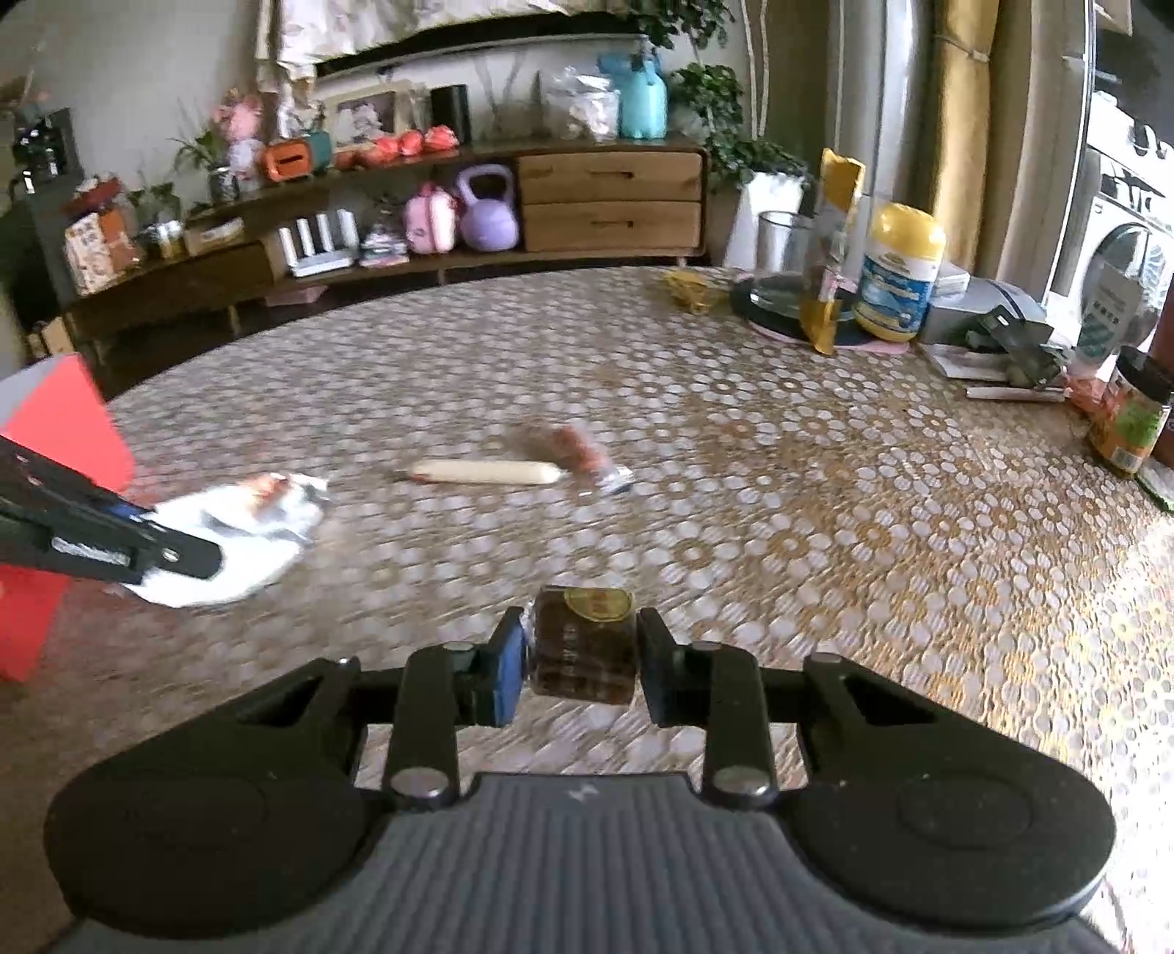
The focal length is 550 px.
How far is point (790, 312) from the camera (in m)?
0.421
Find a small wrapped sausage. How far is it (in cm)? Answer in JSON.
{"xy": [587, 452], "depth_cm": 29.0}
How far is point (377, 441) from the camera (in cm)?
32.7
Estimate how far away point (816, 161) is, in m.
1.371
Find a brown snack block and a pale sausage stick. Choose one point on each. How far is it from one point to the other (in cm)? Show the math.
Brown snack block: pixel (581, 649), depth ≈ 12.4 cm
Pale sausage stick: pixel (484, 472), depth ≈ 28.9 cm
Gap in the image plane ≈ 6.9 cm
Depth gap = 28.9 - 12.4 = 16.5 cm
Total distance = √(gap in the image plane² + depth gap²) = √(6.9² + 16.5²) = 17.9 cm
